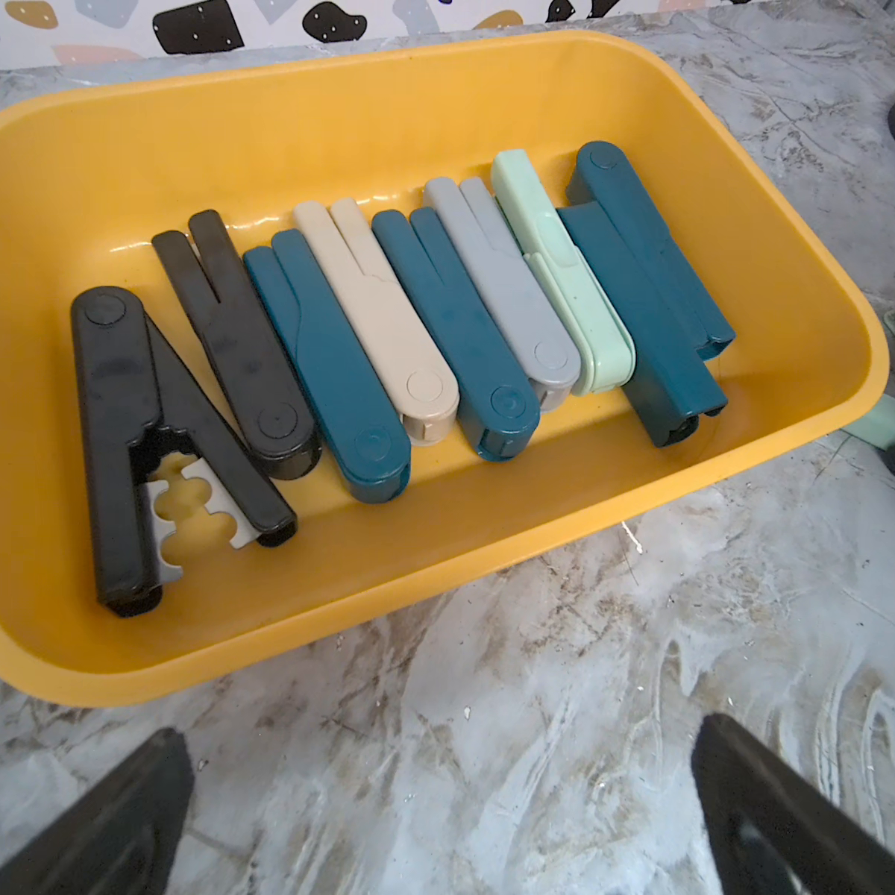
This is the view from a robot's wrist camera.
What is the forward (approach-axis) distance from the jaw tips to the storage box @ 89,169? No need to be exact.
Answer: 0.20 m
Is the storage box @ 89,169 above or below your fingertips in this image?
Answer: Above
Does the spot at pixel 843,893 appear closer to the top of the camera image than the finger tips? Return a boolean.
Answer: False
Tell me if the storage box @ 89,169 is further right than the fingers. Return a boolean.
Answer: False
